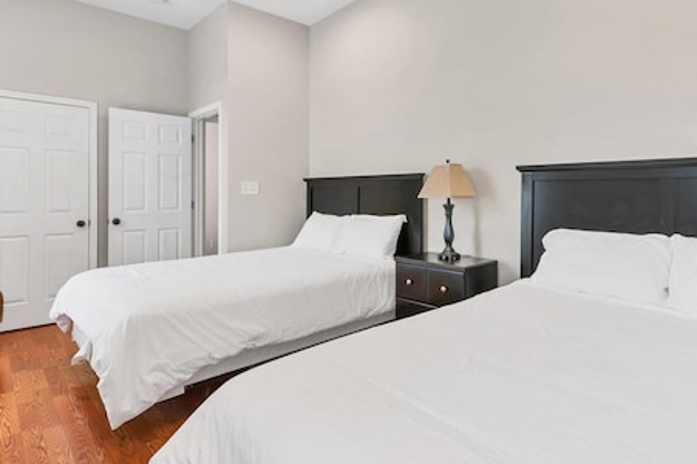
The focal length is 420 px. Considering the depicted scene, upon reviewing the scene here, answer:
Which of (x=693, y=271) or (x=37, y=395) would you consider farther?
(x=37, y=395)

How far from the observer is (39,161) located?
3.97 m

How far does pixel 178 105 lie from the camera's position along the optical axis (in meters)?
4.67

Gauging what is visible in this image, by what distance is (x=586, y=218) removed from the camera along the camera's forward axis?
2.25 m

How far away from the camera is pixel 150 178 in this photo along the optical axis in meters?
4.43

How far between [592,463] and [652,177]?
1.78 metres

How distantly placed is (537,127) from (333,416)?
221 centimetres

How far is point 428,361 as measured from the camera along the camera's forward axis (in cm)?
127

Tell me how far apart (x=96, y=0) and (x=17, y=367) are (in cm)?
316

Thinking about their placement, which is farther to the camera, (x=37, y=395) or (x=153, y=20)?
(x=153, y=20)

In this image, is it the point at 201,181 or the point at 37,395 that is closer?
the point at 37,395

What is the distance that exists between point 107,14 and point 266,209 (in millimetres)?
2448

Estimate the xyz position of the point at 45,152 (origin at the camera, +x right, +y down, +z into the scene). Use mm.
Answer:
(-2660, -734, 3986)

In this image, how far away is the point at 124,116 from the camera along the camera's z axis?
421 centimetres

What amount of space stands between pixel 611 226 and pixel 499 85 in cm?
117

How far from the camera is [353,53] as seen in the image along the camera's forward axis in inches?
150

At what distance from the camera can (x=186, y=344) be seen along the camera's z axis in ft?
7.43

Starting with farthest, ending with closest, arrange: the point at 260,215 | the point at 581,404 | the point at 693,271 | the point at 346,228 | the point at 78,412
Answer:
the point at 260,215 → the point at 346,228 → the point at 78,412 → the point at 693,271 → the point at 581,404

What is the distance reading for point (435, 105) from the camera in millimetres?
3115

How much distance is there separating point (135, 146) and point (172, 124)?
0.42m

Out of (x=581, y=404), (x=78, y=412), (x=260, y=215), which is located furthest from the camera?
(x=260, y=215)

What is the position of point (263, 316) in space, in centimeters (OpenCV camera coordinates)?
(-46, 46, 248)

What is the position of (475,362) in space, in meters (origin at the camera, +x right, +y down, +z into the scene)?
(0.38, 0.38, 1.25)
